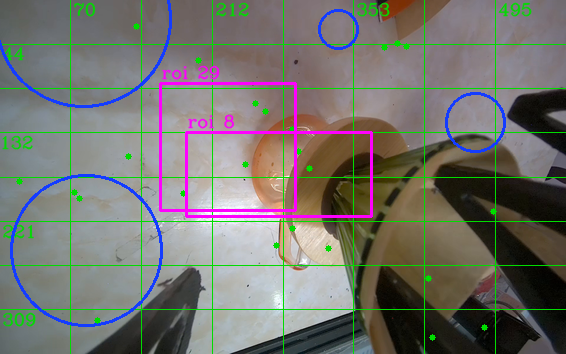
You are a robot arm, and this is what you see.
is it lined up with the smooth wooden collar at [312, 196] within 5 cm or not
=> Yes.
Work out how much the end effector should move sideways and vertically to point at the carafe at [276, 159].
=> Left: 0.8 cm; up: 0.0 cm.
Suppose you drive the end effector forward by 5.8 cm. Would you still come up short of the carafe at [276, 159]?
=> Yes.
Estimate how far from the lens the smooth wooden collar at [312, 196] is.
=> 12.0 cm.
